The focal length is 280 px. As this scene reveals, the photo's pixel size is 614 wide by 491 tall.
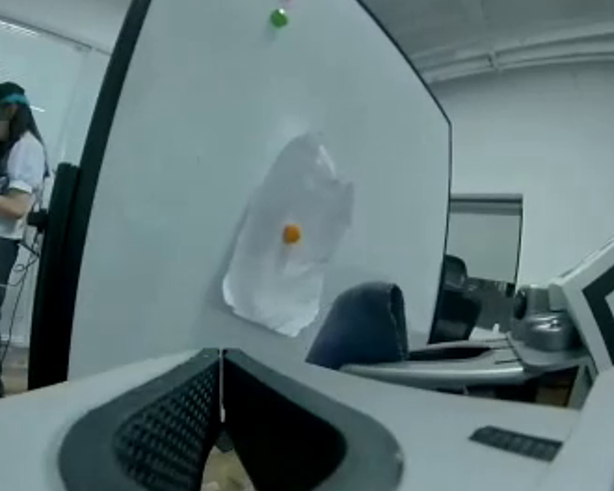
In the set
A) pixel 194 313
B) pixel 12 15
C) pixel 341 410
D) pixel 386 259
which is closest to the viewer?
pixel 341 410

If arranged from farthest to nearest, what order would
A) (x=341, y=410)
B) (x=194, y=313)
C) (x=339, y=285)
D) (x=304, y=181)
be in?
1. (x=339, y=285)
2. (x=304, y=181)
3. (x=194, y=313)
4. (x=341, y=410)

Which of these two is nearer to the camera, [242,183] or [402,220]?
[242,183]

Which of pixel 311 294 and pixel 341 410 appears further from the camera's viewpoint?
pixel 311 294

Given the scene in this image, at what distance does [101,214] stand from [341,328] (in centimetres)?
23.4

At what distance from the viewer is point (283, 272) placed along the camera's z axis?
0.422 m

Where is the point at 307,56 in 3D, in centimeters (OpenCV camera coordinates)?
(1.8, -31.8, 42.7)

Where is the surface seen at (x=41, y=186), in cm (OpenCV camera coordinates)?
(-106.5, -22.9, 79.6)

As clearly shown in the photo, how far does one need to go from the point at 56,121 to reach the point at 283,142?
2.069 m

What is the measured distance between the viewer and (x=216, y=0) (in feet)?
0.932

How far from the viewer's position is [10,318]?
3.691 feet

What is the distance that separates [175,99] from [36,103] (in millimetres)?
2094

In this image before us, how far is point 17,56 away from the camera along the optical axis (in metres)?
1.004

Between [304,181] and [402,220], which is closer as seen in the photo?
[304,181]

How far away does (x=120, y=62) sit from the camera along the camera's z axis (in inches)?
8.16

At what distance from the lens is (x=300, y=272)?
1.481 feet

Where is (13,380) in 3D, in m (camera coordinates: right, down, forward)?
(-1.562, 0.848, 0.960)

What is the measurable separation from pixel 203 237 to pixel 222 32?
274 mm

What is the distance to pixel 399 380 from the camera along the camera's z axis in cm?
15.3

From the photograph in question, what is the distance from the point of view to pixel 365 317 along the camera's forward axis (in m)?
0.176

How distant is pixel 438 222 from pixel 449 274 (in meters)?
0.728

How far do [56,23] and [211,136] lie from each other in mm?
2353

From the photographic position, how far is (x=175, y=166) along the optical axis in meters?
0.275
